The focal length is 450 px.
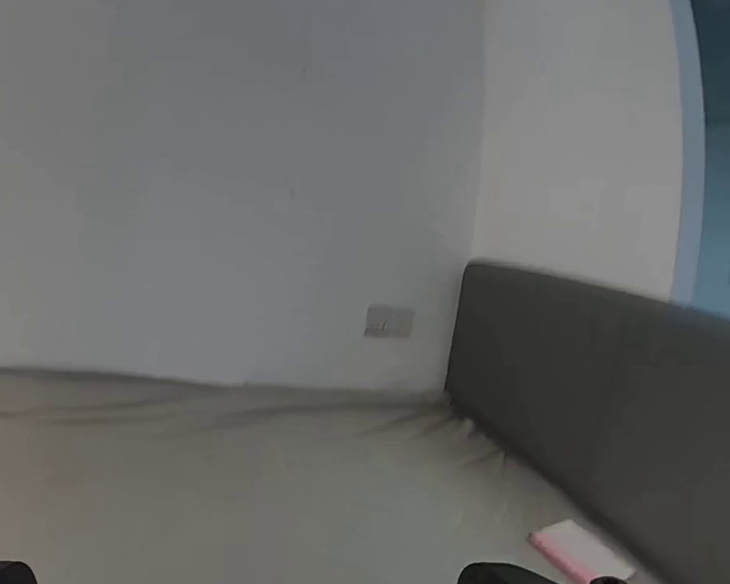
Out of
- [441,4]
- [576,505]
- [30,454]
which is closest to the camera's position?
[30,454]

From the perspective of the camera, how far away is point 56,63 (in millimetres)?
1090

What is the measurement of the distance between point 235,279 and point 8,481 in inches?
35.49

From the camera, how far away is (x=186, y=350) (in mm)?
1352

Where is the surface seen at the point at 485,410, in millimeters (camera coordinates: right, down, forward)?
(391, 355, 1375)

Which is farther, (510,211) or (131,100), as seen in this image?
(510,211)

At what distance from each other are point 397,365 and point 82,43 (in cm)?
153.4

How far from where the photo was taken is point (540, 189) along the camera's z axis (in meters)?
1.34

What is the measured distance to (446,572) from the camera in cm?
67.7

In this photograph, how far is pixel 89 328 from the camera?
4.044 feet

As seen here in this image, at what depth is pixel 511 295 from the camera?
4.385 ft

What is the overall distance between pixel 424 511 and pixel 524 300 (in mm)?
681

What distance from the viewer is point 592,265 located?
3.713 ft

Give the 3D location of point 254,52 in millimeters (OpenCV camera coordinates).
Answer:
(-306, -780, 1307)

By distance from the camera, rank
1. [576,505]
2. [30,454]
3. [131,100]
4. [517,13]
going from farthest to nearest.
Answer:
[517,13] > [131,100] > [576,505] > [30,454]

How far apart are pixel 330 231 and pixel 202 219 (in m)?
0.41

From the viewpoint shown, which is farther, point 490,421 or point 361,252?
point 361,252

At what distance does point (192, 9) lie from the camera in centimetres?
121.7

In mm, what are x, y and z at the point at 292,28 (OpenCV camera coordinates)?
(-185, -875, 1336)

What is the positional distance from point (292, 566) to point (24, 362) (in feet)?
3.81

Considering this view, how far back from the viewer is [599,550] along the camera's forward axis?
78.0 cm

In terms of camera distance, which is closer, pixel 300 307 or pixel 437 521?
pixel 437 521

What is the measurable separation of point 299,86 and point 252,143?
0.25 meters
